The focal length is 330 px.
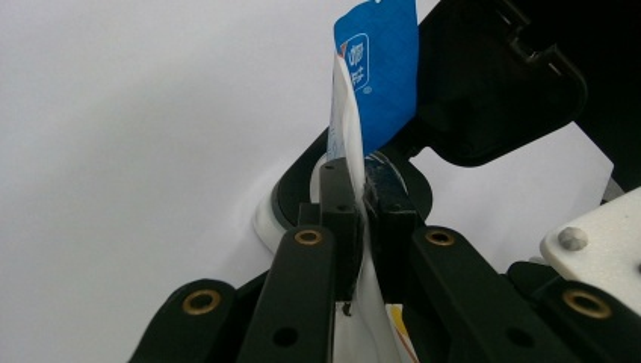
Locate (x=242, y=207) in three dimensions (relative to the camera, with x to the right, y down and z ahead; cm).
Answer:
(-5.4, 1.8, 22.8)

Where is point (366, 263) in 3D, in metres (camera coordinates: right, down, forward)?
(0.012, 0.022, 0.087)

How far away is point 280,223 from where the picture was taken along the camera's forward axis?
0.159m

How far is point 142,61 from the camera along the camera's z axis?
0.233 m

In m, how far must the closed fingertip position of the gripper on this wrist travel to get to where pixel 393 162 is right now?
0.078

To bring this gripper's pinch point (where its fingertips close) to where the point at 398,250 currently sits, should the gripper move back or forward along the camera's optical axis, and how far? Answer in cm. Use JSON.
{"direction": "back", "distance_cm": 2.8}

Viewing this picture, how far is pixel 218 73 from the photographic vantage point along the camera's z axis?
0.251m

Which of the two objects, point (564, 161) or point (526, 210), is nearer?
point (526, 210)

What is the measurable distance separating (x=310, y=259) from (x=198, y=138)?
7.47 inches

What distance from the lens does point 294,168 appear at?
16.0 centimetres

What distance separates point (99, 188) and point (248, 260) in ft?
0.337

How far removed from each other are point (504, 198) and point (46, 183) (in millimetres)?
363

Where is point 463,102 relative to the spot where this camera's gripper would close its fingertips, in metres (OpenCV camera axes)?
(0.058, -0.040, 0.044)

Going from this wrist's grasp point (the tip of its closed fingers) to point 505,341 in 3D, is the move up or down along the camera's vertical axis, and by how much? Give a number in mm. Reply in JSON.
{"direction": "down", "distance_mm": 22}

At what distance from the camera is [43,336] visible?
0.172 metres

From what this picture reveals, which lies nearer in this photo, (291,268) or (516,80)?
(291,268)

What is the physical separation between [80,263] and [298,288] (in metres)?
0.187

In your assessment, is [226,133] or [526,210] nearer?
[226,133]

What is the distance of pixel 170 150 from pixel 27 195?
0.264 feet

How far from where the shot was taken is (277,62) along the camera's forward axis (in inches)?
10.70

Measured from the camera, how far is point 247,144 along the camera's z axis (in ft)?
0.796

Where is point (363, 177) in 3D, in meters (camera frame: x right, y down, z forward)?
(0.013, -0.001, 0.102)

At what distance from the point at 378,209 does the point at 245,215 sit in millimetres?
158

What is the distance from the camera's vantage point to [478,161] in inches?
6.63

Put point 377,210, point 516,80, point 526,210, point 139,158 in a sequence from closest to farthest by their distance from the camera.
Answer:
point 377,210 → point 516,80 → point 139,158 → point 526,210

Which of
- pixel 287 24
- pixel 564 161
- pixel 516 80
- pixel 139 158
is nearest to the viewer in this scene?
pixel 516 80

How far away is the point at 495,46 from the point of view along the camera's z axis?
0.134 metres
